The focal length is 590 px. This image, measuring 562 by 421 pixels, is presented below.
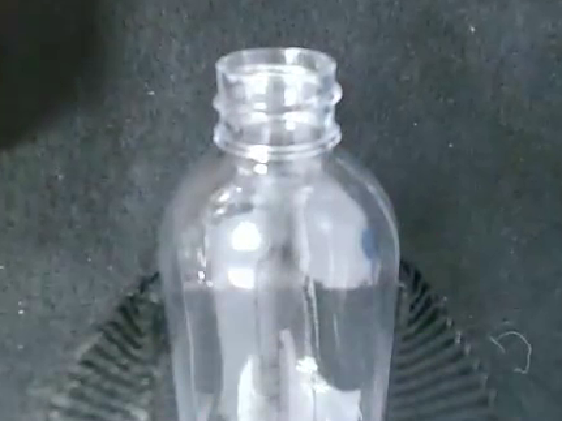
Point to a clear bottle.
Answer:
(278, 235)

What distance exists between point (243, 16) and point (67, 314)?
92 millimetres

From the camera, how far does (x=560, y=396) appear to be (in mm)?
166

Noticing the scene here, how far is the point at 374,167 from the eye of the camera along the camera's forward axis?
158 mm

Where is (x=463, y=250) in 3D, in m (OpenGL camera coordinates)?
(0.050, -0.011, -0.160)

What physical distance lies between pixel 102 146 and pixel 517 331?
0.123m

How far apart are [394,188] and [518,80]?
1.68 inches

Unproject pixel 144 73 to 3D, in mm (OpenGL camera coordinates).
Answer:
(-36, 36, -155)

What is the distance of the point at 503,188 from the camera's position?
15.7cm

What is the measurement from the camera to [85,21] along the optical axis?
0.504ft

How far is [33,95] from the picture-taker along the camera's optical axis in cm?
15.6

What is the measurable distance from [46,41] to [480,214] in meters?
0.123

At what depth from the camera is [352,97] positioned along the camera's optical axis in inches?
6.10

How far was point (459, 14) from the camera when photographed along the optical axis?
0.151m

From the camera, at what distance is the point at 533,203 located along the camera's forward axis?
0.518ft
